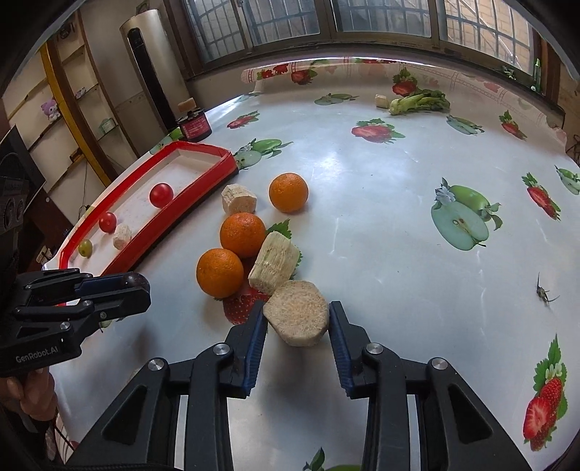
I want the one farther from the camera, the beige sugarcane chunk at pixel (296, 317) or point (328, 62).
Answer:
point (328, 62)
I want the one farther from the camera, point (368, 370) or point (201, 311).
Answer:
point (201, 311)
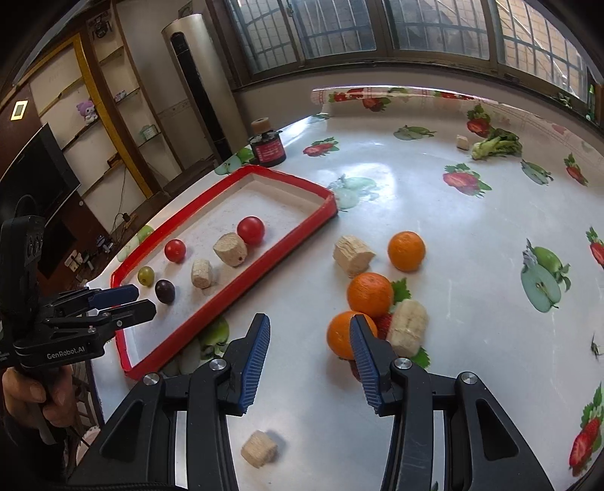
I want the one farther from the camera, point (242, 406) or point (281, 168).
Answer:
point (281, 168)
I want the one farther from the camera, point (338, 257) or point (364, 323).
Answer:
point (338, 257)
